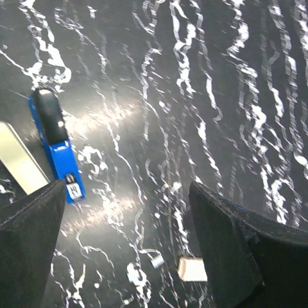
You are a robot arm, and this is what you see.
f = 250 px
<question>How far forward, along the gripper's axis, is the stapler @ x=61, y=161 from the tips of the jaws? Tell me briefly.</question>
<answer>4 inches forward.</answer>
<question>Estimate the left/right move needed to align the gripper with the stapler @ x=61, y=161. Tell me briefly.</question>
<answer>About 3 inches left.</answer>
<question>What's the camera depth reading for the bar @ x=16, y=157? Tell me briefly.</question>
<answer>11 inches or so.</answer>
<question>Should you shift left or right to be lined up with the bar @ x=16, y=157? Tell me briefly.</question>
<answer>For the bar @ x=16, y=157, it's left.</answer>
